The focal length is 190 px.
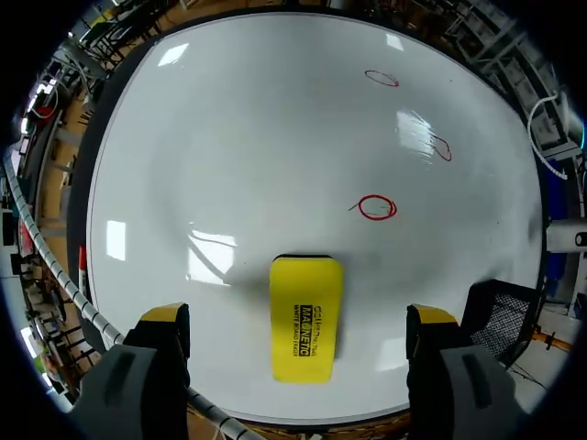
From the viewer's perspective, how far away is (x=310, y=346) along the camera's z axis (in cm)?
12.2

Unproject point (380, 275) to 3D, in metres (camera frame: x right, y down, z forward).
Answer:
(0.070, 0.044, 0.151)

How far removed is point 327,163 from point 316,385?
0.215 meters

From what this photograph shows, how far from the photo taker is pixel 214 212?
0.151 metres

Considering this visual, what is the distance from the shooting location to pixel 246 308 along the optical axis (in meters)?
0.149

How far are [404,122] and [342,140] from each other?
0.252 feet

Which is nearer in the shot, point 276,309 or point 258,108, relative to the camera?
point 276,309

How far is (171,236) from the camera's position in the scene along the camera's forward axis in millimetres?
150

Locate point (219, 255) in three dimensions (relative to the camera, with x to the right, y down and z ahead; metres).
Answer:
(-0.065, 0.026, 0.150)

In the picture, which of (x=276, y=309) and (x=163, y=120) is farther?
(x=163, y=120)

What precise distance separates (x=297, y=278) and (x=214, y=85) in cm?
21.0

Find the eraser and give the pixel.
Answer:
(304, 316)

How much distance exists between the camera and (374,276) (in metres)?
0.151

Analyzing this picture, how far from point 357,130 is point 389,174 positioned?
0.049m

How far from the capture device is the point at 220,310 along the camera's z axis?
0.486 feet

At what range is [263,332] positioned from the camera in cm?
14.8

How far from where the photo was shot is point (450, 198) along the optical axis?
15.5 cm
